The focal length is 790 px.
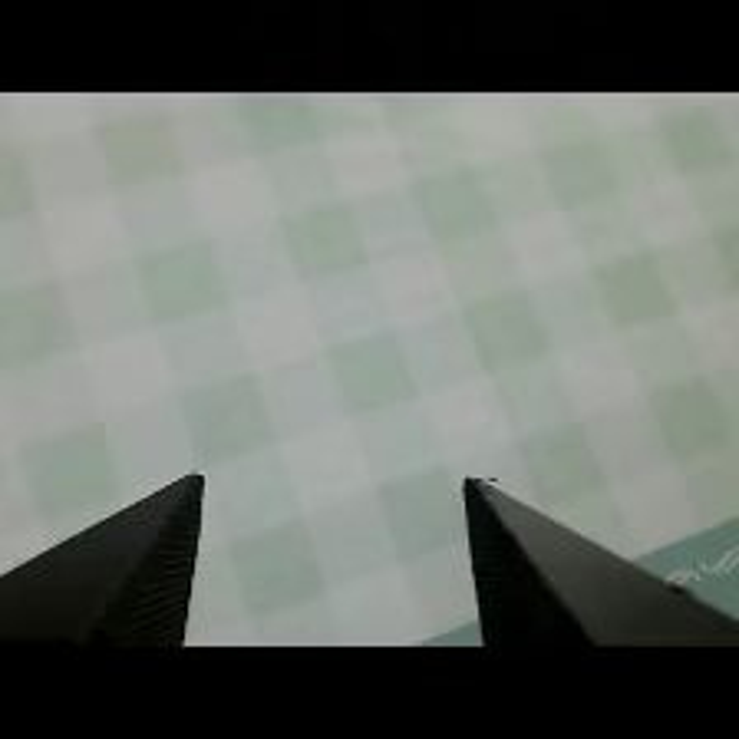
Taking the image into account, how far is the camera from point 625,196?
0.454 metres

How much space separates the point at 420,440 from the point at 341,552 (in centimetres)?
6.9

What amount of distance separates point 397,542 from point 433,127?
0.759 feet

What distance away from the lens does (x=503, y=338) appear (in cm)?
42.2

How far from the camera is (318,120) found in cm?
43.6

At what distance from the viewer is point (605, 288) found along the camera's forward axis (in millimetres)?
438

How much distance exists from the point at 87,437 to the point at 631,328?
11.48 inches

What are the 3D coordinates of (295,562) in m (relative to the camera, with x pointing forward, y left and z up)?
(0.381, 0.023, -0.087)

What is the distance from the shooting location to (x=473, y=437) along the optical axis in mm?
407

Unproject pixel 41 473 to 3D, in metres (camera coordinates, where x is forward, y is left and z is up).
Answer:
(0.375, 0.143, -0.043)

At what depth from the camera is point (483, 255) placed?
432mm

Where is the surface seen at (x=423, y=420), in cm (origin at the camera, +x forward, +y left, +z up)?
(40.6, -4.1, -2.0)

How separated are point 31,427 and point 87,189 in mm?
126

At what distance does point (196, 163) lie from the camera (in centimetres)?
41.9

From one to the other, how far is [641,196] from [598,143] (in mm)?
40

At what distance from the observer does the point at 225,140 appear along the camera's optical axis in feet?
1.393

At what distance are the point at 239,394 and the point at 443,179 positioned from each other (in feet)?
0.544

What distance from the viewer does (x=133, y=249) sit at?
404 mm
